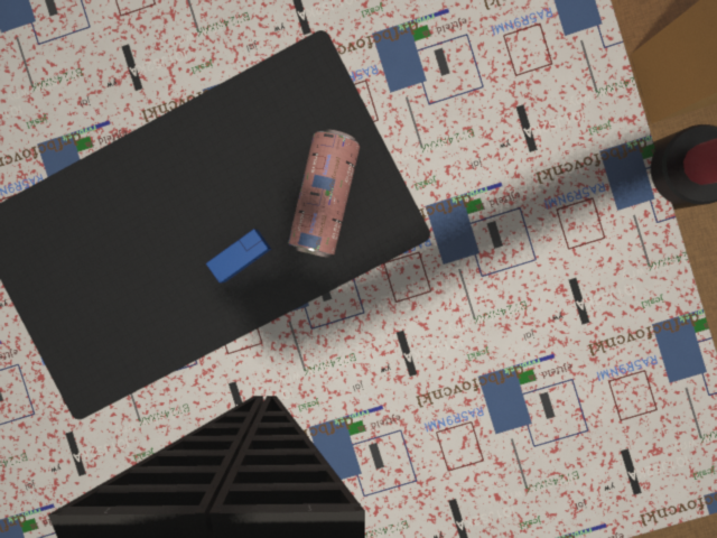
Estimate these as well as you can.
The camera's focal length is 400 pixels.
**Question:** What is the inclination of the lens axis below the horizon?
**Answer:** 88°.

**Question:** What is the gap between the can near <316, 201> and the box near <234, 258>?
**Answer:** 27 millimetres.

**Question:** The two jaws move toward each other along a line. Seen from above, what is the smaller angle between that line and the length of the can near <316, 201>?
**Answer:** 76°.

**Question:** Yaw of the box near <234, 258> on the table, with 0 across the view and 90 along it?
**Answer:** 35°.

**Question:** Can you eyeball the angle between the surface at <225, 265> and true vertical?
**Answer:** 90°.

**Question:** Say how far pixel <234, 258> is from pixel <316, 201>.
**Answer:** 122 millimetres.

